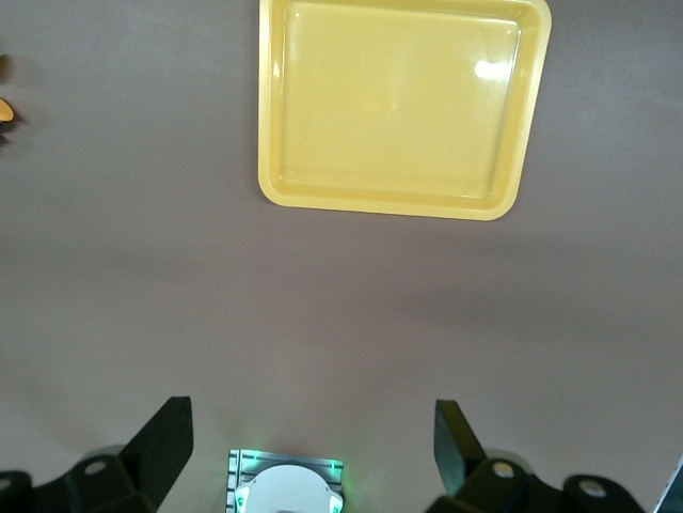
Q1. With 20 cm more along my pointing direction, would I still be short of the yellow tray near (397, 102)?
A1. Yes.

Q2. Figure out whether the yellow tray near (397, 102) lies left or right of the hand. Tell me briefly.
A2. Hmm, right.

Q3. In camera terms, does the TCP go up or down to point at the yellow tray near (397, 102)? Answer in a sentence.
A3. Shift up, then it points at the yellow tray near (397, 102).

